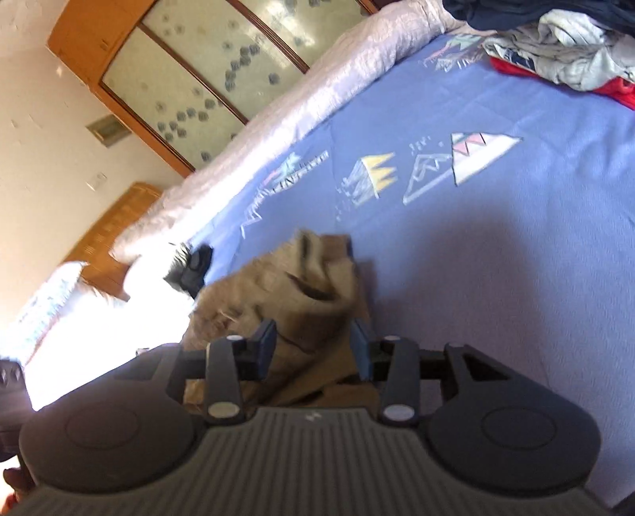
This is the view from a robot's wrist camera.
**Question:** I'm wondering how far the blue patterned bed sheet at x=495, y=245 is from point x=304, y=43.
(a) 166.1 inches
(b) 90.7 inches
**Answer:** (b) 90.7 inches

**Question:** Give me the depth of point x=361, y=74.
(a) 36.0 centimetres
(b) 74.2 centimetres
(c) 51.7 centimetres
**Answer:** (b) 74.2 centimetres

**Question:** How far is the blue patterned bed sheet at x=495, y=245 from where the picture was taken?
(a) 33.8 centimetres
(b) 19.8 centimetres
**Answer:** (b) 19.8 centimetres

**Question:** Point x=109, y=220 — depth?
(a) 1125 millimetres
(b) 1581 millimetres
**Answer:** (b) 1581 millimetres

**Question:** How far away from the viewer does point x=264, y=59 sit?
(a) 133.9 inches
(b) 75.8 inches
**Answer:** (b) 75.8 inches

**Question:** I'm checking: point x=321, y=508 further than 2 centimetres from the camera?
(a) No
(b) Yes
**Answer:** (b) Yes

